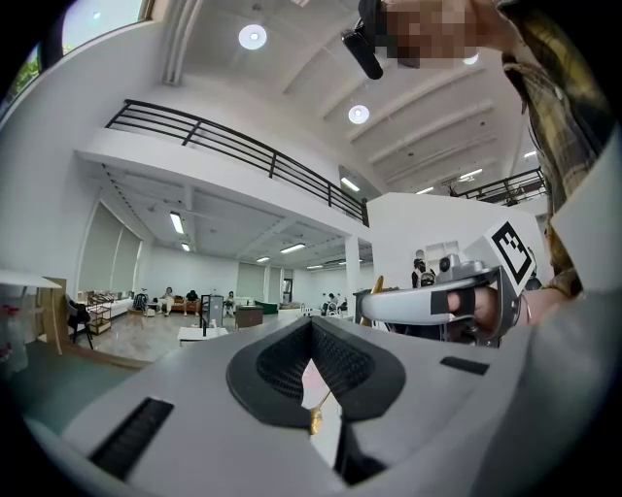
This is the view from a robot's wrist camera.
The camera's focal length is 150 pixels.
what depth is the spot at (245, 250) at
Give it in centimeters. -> ~529.5 cm
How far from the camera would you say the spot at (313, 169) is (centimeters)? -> ~360.7 cm
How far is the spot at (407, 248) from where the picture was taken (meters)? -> ~3.178 m
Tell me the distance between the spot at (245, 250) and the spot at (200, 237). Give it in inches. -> ~65.6 in
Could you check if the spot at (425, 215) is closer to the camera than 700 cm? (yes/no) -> yes
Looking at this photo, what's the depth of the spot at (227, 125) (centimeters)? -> ~220.2 cm
